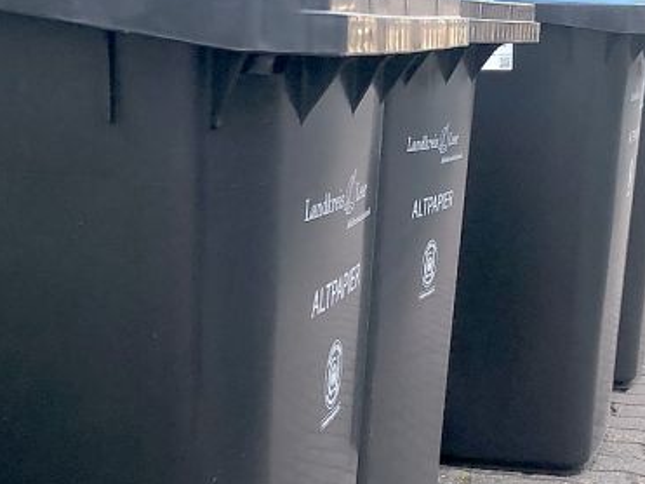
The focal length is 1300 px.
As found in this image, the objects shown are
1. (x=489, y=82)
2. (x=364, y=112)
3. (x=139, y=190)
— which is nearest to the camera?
(x=139, y=190)

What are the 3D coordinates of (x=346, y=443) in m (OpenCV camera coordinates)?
(0.04, 0.35, 2.27)

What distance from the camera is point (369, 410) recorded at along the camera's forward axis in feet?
9.02

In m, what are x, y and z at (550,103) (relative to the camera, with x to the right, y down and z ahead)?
(0.72, -0.44, 4.12)

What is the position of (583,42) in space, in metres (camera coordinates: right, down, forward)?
(0.82, -0.62, 4.08)

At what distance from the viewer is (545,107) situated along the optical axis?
162 inches

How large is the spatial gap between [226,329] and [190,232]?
0.48ft

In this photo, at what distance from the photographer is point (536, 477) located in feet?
14.5

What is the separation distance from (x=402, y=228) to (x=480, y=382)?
1650mm

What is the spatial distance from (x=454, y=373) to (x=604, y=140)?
0.92 meters

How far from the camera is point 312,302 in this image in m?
1.95

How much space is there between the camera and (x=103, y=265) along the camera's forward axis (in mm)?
1736

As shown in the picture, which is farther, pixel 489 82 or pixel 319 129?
pixel 489 82

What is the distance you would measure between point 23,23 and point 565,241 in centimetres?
274

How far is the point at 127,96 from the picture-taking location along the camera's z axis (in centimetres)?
170

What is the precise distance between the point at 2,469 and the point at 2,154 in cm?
44

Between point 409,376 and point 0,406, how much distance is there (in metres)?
1.33

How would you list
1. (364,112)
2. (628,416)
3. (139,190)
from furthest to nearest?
(628,416)
(364,112)
(139,190)

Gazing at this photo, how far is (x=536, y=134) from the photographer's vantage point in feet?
13.6

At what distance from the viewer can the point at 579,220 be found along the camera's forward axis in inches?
164

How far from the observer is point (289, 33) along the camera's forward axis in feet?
5.46

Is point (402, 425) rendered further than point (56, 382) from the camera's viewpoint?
Yes
